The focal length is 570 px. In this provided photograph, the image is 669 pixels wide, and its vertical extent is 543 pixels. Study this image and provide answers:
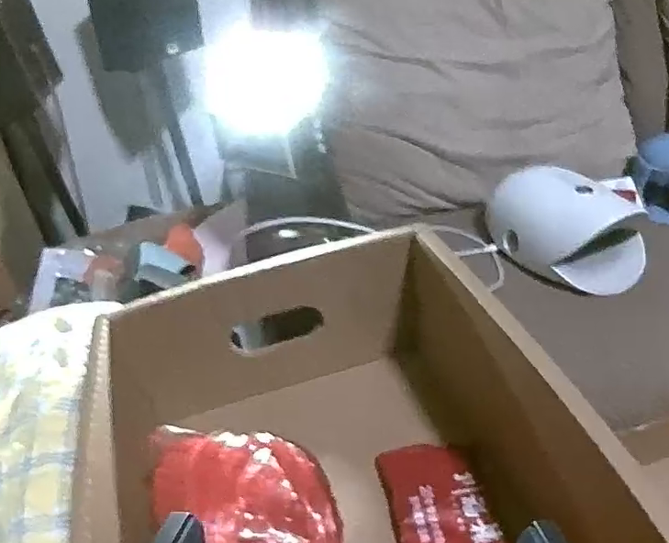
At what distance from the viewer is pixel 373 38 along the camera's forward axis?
2.694 ft

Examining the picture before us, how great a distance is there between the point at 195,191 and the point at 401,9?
1.771 ft

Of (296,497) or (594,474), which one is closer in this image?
(594,474)

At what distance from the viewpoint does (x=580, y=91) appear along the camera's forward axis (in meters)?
0.852

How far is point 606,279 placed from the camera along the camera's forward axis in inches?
25.37

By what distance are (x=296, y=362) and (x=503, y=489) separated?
18.4cm

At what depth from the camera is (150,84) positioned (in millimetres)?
1094

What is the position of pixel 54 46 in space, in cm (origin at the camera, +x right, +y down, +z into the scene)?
(-57.4, -49.0, 100.9)

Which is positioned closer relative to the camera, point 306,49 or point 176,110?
point 306,49

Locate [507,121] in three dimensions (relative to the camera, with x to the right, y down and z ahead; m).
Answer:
(0.262, -0.239, 0.827)

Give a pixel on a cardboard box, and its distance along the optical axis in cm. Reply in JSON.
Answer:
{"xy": [522, 351], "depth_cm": 26.9}

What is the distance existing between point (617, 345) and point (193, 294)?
45.7 centimetres

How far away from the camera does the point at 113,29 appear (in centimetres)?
88.7

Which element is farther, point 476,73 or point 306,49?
point 476,73

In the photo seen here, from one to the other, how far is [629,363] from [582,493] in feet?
1.262

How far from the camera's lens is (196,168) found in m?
1.200

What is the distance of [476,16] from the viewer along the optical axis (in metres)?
0.824

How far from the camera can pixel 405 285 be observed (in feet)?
1.360
